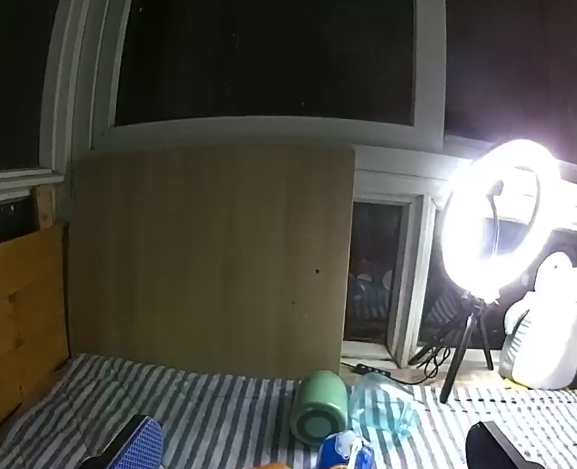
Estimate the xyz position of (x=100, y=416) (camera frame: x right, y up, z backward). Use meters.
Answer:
(-0.296, -0.261, -0.464)

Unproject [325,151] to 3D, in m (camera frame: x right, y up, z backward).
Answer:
(0.060, 0.143, -0.619)

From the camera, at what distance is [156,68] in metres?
0.683

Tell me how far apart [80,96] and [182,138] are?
0.918 ft

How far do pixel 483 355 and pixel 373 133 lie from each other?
51.1 cm

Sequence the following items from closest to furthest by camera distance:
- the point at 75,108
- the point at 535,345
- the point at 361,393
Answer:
1. the point at 361,393
2. the point at 535,345
3. the point at 75,108

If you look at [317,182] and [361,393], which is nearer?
[361,393]

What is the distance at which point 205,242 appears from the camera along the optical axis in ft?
2.088

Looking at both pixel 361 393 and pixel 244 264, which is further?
pixel 244 264

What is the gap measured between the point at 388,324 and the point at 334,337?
0.632ft

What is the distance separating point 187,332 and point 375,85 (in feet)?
1.839

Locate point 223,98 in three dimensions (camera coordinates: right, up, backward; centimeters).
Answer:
(-12.6, 26.4, -67.2)

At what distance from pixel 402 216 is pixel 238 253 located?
0.314 metres

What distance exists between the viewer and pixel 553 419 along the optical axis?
453mm

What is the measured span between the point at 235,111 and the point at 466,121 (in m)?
0.439

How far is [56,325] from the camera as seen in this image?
63.3cm

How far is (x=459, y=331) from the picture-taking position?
645 mm

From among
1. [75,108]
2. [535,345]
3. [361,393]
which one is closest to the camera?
[361,393]

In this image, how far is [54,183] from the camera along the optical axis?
0.670 meters

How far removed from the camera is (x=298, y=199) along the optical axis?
621 mm

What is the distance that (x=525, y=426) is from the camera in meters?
0.449

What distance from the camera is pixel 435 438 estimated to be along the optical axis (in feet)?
1.450

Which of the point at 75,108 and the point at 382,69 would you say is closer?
the point at 382,69
